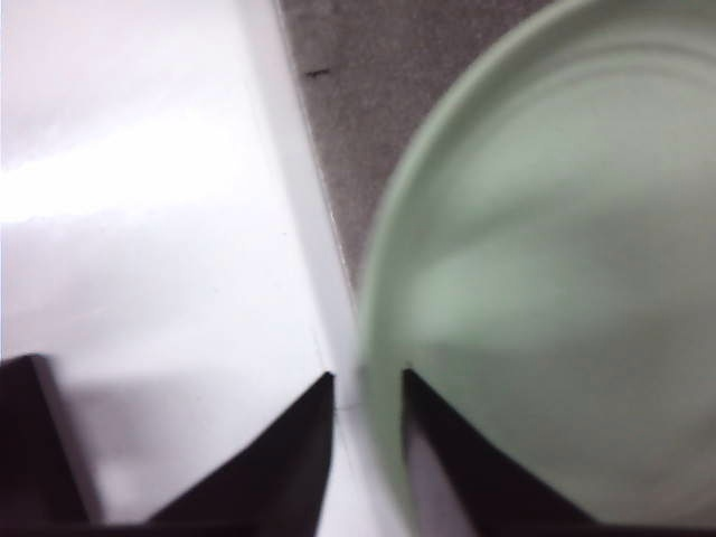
[INFO] point (433,134) range from camera (millimetres): 169
[INFO] sensor-to-point (266,77) distance (millimetres): 186
[INFO] estimated depth of point (648,99) (millimetres): 165
[INFO] point (266,77) ↔ point (443,46) distance (millimetres): 66
